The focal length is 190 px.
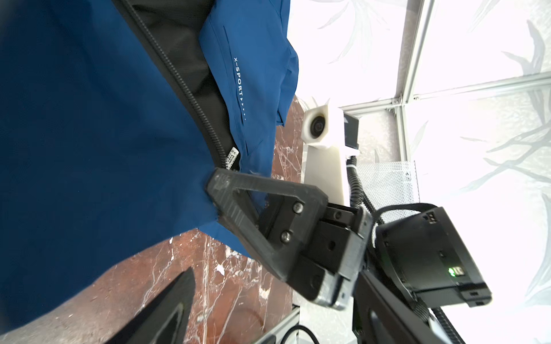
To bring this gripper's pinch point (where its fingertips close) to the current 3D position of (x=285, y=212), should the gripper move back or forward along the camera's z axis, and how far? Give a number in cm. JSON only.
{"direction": "forward", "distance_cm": 4.9}

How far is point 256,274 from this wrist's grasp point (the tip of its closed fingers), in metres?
0.41

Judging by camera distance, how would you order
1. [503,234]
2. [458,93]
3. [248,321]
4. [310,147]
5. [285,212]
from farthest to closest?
[458,93]
[503,234]
[248,321]
[310,147]
[285,212]

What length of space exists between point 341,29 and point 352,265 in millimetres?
616

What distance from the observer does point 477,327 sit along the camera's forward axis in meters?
0.51

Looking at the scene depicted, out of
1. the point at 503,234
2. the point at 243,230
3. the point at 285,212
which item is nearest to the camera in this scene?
the point at 243,230

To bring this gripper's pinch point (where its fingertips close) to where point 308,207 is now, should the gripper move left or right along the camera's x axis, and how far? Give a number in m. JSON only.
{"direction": "right", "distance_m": 0.025}

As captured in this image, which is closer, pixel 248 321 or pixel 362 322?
pixel 362 322

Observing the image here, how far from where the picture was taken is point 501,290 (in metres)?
0.51

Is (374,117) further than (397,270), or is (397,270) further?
(374,117)

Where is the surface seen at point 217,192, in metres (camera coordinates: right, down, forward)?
(-0.035, 0.012, 0.118)

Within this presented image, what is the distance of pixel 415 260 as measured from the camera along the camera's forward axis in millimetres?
151

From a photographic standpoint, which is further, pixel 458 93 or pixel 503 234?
pixel 458 93

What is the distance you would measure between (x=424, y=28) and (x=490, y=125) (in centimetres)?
40.4

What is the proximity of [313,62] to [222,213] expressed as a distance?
66.4cm

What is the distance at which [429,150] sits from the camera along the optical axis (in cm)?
67.9

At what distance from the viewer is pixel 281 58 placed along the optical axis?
1.355 feet

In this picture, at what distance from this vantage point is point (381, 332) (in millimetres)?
77

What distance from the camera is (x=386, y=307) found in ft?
0.23

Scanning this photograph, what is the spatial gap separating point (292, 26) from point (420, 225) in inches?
22.95

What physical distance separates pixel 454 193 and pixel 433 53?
408 mm

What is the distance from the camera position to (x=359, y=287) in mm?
91

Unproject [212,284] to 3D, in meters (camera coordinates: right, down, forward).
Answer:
(-0.106, 0.180, 0.327)

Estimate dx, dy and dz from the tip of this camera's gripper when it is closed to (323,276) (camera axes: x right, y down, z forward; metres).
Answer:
(0.030, 0.009, 0.023)

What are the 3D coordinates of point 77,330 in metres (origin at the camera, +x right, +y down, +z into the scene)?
(-0.182, 0.137, 0.177)

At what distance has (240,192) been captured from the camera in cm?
14.8

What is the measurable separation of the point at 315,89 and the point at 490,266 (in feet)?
2.42
